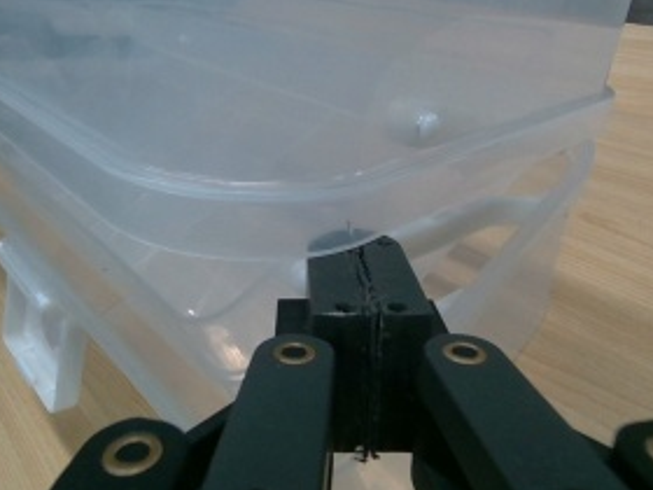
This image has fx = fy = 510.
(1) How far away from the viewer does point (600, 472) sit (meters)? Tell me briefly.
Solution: The distance between the lens and point (600, 472) is 0.054 m.
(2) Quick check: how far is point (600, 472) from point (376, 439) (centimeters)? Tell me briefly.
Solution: Measured point to point, point (600, 472) and point (376, 439) are 3.9 cm apart.
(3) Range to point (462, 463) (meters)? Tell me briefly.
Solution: The depth of point (462, 463) is 0.062 m.
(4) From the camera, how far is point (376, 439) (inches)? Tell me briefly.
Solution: In this image, the depth of point (376, 439) is roughly 3.4 in.
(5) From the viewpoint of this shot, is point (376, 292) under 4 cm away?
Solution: no
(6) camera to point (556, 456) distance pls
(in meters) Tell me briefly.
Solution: Measured from the camera, point (556, 456) is 0.056 m away.
